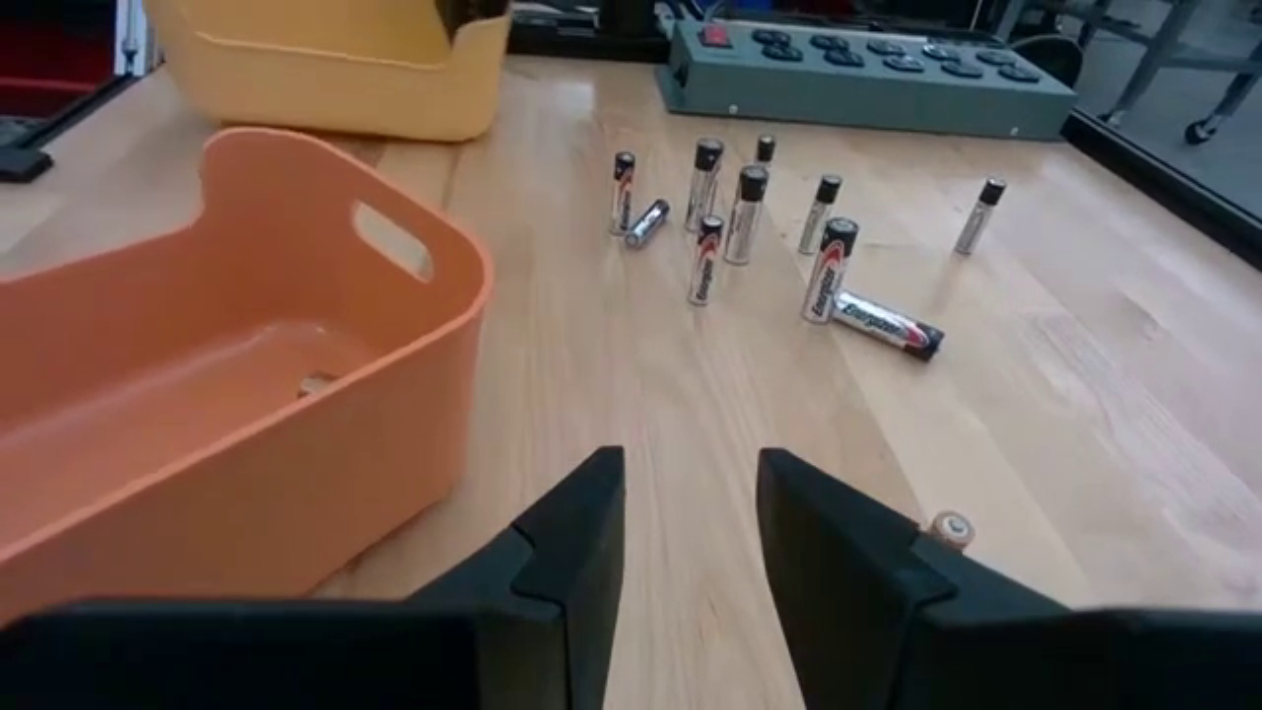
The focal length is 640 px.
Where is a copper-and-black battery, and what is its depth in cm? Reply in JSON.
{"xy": [752, 186], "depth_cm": 31.0}
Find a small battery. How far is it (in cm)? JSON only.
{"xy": [839, 229], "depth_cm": 27.7}
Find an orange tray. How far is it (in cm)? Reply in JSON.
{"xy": [200, 484], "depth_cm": 12.0}
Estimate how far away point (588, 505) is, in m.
0.081
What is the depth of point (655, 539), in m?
0.208
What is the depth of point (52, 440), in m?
0.207
